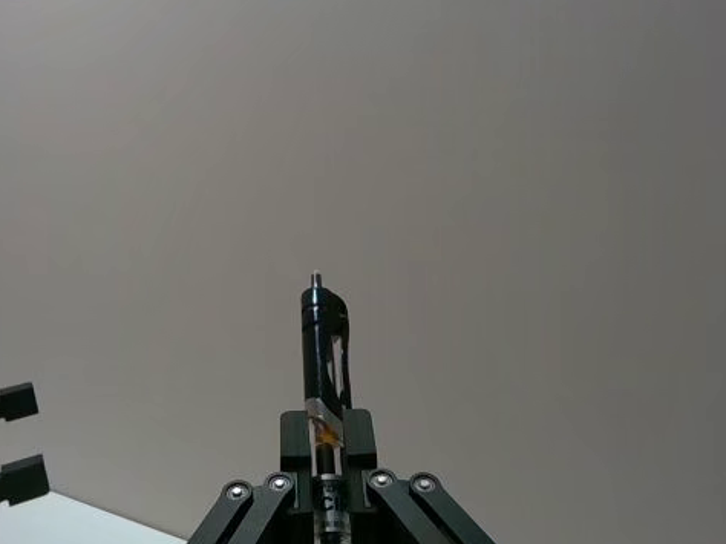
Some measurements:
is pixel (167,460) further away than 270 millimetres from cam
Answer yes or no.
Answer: Yes
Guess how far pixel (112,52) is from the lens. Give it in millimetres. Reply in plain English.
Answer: Pixel (112,52) has a depth from the camera of 487 millimetres.
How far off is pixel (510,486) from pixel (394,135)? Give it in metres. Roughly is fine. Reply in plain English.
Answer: From pixel (394,135) to pixel (510,486) it is 0.22 metres.
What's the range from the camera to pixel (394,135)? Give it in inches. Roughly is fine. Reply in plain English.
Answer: In camera coordinates, pixel (394,135) has a depth of 15 inches.
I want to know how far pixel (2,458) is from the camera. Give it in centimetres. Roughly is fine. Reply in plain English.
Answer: The range from the camera to pixel (2,458) is 66 centimetres.
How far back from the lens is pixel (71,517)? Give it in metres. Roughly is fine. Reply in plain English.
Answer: The z-distance from the camera to pixel (71,517) is 0.55 metres.
